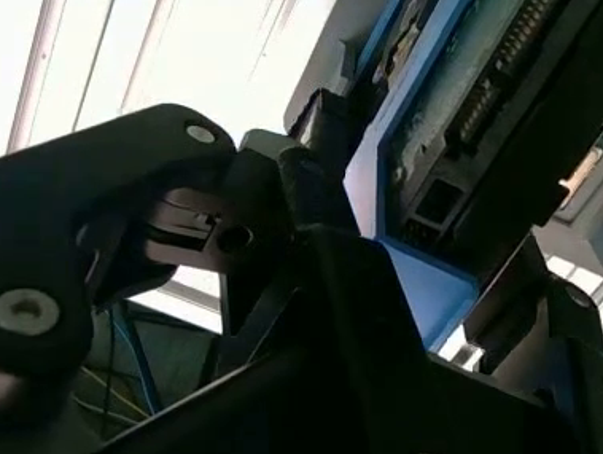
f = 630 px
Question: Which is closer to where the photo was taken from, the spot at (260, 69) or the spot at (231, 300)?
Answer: Looks like the spot at (231, 300).

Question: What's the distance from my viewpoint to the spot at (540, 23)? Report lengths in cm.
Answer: 9.2 centimeters or so.

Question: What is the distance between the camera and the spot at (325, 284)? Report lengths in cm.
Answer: About 8.8 centimeters from the camera.

